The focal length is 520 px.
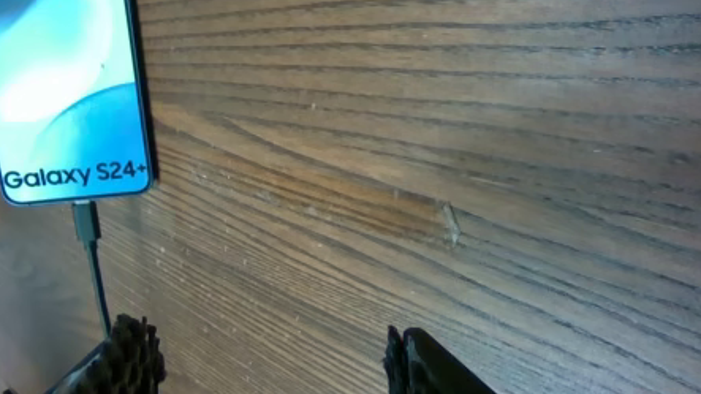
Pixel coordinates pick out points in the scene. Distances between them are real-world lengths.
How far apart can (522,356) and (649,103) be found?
8.6 centimetres

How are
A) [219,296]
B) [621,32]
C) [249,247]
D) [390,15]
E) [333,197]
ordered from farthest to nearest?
1. [219,296]
2. [249,247]
3. [333,197]
4. [390,15]
5. [621,32]

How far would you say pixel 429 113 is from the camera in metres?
0.165

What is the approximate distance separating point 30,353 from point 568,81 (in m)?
0.495

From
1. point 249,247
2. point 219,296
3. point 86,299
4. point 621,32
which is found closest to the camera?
point 621,32

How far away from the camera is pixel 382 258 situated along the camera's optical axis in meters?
0.193

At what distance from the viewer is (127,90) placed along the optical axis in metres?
0.233

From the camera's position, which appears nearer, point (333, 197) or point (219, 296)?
point (333, 197)

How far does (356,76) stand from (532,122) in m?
0.058

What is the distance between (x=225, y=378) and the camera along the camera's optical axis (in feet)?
0.901

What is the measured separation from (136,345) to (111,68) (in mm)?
190

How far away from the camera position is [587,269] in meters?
0.154

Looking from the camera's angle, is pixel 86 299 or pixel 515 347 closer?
pixel 515 347

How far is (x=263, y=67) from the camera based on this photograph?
0.195m

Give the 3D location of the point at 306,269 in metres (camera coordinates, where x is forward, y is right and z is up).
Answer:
(0.216, -0.019, -0.030)

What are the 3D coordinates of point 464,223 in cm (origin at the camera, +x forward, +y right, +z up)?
(17.1, 3.6, -0.8)

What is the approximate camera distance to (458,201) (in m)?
0.169

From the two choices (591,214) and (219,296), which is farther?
(219,296)

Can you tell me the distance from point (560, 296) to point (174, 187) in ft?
0.580

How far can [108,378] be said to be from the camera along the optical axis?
0.226ft

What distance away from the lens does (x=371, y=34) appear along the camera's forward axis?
167 mm

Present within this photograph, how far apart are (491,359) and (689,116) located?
95mm

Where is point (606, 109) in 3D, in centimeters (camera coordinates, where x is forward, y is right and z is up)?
(13.9, 6.5, 2.3)
